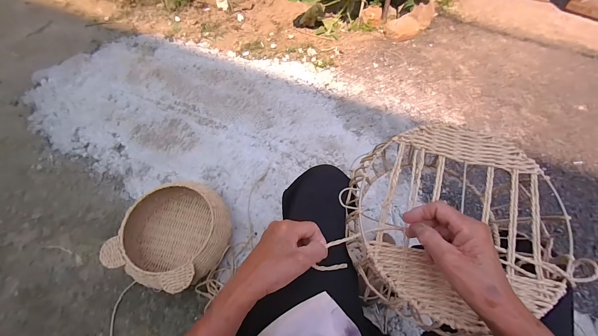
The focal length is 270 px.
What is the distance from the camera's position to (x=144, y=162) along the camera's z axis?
3.350ft

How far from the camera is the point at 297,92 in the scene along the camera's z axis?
4.286 feet

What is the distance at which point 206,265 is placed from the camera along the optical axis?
2.387 feet

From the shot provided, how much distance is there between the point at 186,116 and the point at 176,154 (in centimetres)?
20.6

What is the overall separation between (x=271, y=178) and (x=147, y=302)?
531 mm

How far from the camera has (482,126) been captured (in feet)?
4.33

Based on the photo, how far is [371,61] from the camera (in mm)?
1494

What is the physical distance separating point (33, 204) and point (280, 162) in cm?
83.3

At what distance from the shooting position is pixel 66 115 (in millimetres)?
1114

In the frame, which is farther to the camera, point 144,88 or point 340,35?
point 340,35

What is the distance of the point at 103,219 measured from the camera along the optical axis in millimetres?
893

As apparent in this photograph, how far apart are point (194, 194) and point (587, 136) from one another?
1.86 m

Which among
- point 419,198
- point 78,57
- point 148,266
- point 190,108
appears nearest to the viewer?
point 148,266

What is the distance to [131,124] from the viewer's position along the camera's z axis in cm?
111.7

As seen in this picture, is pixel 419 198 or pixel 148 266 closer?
pixel 148 266

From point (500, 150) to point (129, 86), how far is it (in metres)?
1.41

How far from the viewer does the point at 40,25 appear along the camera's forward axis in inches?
58.37

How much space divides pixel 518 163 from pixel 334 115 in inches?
34.16

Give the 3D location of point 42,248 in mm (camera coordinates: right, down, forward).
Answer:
(-778, 246, 821)

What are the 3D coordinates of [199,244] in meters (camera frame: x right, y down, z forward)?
(-0.309, 0.239, 0.841)

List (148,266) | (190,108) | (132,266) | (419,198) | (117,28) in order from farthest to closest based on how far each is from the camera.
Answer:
1. (117,28)
2. (190,108)
3. (419,198)
4. (148,266)
5. (132,266)

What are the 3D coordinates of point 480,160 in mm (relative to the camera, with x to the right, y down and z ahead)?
(276, -11, 409)

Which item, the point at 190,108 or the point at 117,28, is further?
the point at 117,28
